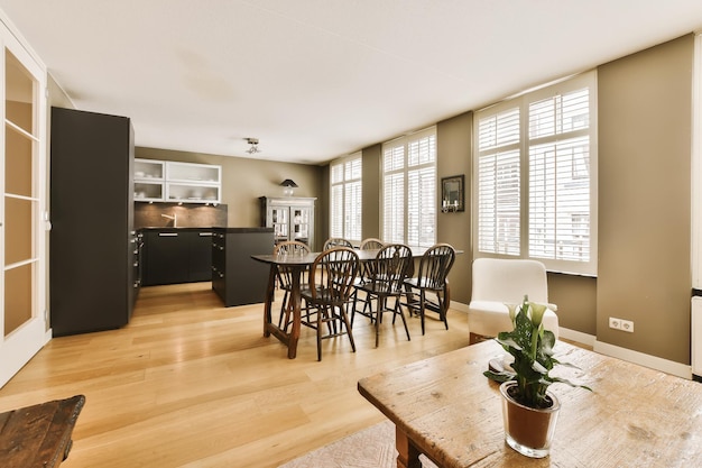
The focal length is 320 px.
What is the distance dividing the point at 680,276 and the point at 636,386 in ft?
6.51

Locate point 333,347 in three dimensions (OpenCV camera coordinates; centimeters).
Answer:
(-16, 106, 298)

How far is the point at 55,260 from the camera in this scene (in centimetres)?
304

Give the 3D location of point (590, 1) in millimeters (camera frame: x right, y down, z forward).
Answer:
(1582, -1534, 2113)

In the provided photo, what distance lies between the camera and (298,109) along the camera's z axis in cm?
416

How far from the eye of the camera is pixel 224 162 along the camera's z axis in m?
6.91

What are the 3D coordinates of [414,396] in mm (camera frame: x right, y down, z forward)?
(222, 570, 1120)

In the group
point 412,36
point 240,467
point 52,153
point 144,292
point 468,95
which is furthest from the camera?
point 144,292

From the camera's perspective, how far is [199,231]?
19.5 feet

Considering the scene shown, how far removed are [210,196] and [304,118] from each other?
3249 millimetres

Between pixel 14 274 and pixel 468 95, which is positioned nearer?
pixel 14 274

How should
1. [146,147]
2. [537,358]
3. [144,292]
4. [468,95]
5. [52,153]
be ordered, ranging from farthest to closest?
[146,147]
[144,292]
[468,95]
[52,153]
[537,358]

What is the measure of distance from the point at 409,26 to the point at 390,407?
2529 millimetres

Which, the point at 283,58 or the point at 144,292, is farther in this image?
the point at 144,292

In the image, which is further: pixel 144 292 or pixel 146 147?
pixel 146 147

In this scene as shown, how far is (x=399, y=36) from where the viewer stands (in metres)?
2.52

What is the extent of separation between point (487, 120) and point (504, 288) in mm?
2199

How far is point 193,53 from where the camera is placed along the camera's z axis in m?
2.78

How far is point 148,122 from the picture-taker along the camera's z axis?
15.4ft

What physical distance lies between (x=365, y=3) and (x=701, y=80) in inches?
102

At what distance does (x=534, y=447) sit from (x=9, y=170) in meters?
4.04

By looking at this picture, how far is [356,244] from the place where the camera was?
661 cm

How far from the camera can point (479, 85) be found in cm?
343
